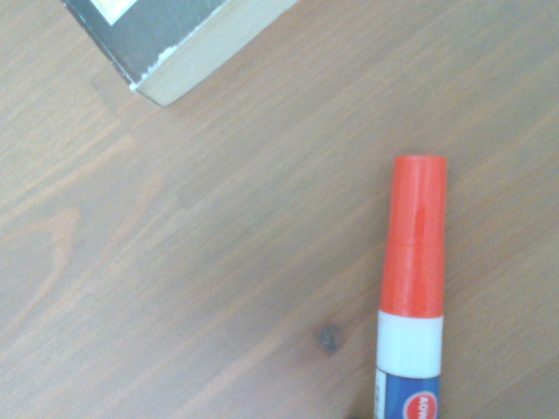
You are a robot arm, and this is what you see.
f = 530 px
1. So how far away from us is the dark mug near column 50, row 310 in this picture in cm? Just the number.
no dark mug visible
2. Locate the marker and estimate the distance from the camera (cm).
column 414, row 289, 12.5 cm
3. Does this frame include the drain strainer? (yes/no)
no
